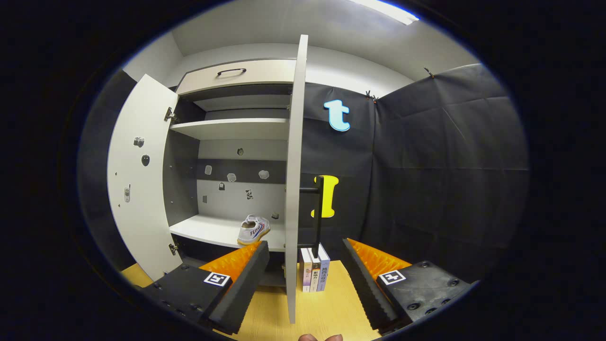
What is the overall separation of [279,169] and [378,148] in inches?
30.69

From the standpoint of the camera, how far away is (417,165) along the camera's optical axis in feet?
2.28

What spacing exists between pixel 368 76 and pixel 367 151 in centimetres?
90.7

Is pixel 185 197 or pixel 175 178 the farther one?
pixel 185 197

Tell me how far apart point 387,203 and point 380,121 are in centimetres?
71.2

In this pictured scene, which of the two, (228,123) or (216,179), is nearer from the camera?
(228,123)

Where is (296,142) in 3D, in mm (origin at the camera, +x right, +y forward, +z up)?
(-9, 177, 42)

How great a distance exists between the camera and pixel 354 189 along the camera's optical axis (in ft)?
3.46

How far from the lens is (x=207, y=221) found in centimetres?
58.0

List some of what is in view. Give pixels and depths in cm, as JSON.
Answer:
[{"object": "yellow sole", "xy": [253, 228], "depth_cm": 46.1}]

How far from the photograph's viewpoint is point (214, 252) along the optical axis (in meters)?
0.58

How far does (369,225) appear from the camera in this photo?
102.6 cm

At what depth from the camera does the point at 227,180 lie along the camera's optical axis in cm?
69.0

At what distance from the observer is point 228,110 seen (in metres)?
0.67

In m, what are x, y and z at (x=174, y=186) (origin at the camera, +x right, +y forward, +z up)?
(-0.540, 0.463, -0.061)

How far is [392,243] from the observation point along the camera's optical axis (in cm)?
77.8

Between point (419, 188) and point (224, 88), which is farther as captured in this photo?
point (419, 188)

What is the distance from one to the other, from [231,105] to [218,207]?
58.4cm
